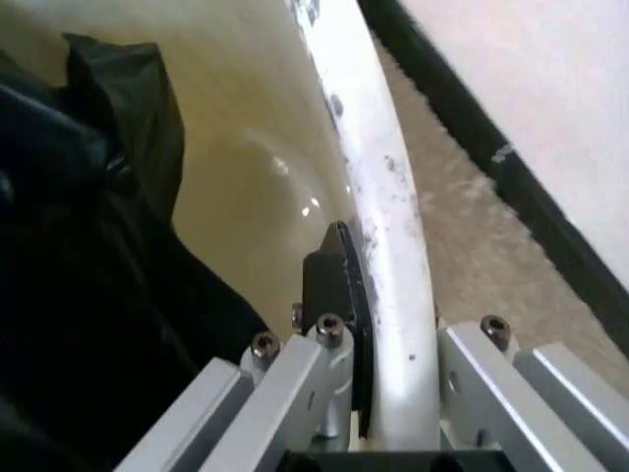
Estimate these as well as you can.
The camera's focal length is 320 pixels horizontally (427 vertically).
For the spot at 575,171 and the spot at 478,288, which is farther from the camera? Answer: spot at 478,288
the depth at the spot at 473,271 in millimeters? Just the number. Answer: 349
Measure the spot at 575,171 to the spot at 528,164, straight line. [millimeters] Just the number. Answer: 42
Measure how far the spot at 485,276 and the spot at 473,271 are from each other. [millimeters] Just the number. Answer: 13
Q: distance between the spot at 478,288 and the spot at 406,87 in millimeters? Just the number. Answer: 186
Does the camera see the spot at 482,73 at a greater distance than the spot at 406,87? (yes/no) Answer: No.
